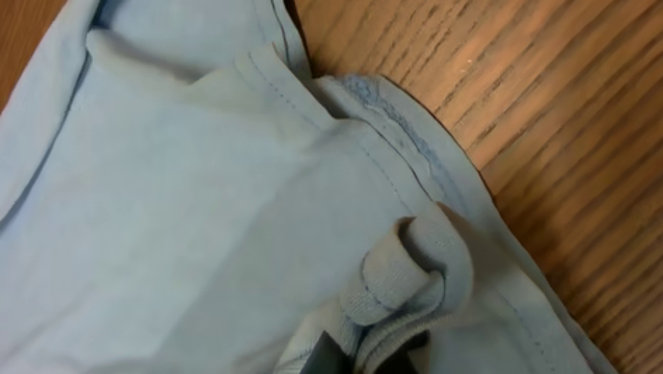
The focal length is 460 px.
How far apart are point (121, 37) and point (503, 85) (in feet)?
0.552

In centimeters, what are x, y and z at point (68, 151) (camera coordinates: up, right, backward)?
(1.8, -13.3, -23.8)

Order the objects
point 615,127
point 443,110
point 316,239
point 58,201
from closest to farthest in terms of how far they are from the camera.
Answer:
point 615,127, point 443,110, point 316,239, point 58,201

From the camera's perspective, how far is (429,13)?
6.06 inches

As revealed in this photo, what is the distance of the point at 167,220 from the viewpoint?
216 mm

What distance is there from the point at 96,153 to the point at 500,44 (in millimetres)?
193

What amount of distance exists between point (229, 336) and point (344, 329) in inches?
5.41

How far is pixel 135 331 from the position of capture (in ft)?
0.777

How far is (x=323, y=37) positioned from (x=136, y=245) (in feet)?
0.447

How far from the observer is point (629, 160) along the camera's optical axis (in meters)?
0.134

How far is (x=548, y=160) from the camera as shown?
0.474 feet

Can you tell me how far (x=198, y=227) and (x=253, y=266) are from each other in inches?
1.26

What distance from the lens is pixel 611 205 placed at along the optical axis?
13.8 centimetres

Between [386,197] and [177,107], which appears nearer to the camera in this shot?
[386,197]

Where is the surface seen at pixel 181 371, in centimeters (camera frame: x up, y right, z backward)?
(-9.0, -7.3, -22.7)

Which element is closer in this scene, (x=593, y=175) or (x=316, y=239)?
(x=593, y=175)

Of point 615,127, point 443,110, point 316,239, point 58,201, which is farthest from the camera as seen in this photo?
point 58,201

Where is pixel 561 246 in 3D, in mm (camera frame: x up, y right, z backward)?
(-20, 76, -147)

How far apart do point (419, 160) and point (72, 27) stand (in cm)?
17.0

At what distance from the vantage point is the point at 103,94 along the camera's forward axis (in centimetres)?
22.1

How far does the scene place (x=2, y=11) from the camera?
0.248 m

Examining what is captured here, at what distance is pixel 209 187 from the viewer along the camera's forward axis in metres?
0.201

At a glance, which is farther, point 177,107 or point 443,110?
point 177,107
